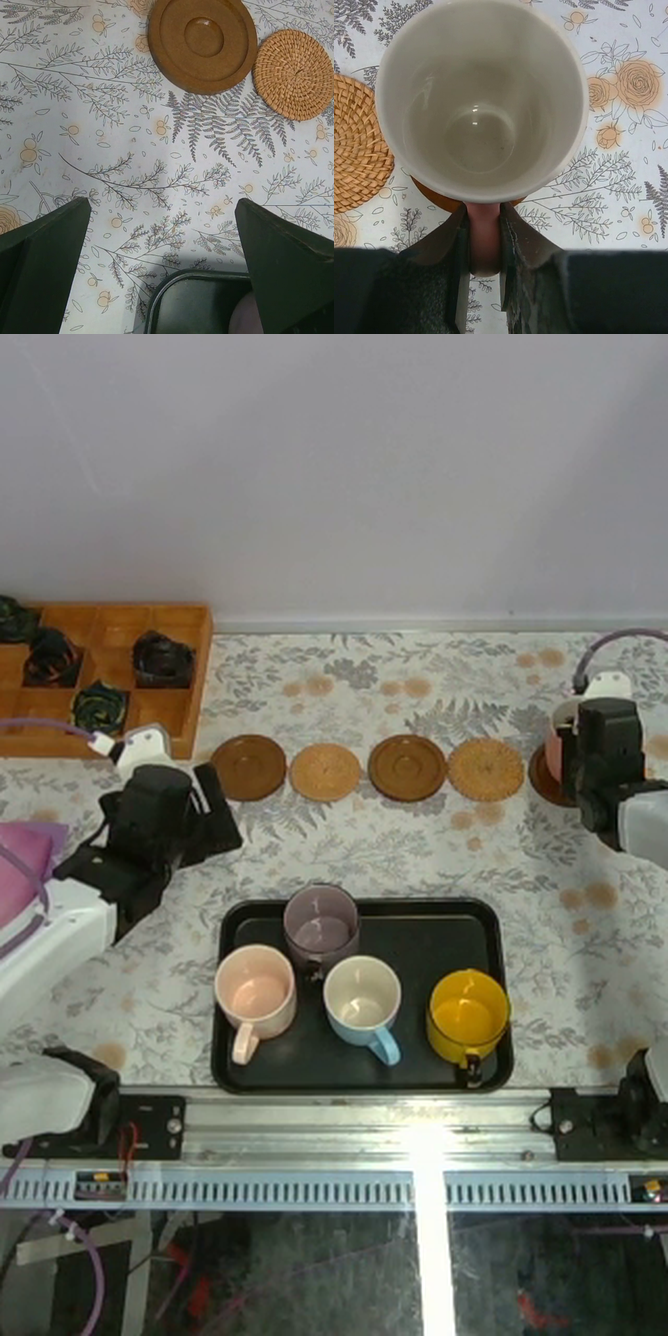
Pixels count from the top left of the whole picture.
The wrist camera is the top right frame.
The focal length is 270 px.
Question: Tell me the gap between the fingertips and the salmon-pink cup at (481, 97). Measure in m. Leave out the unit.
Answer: 0.058

